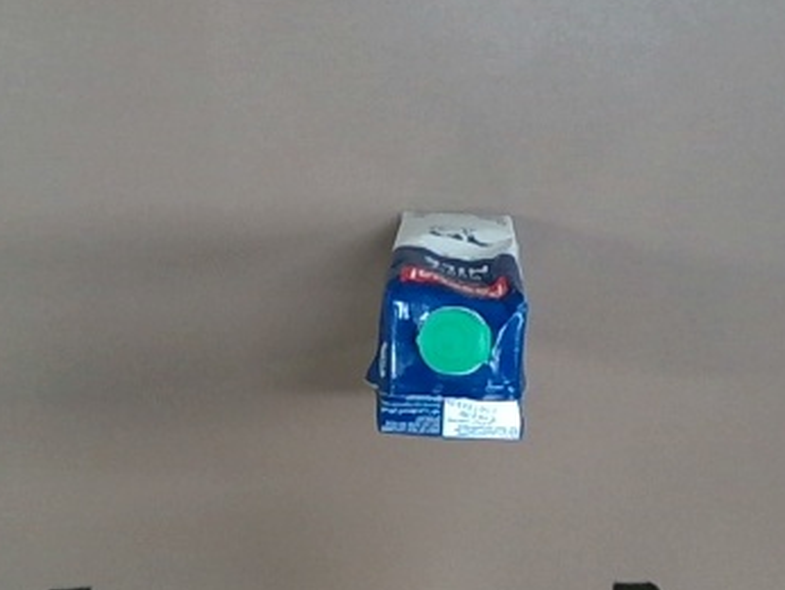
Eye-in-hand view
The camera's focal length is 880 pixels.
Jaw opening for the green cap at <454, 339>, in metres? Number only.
0.034
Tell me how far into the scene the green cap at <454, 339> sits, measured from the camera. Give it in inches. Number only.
16.3
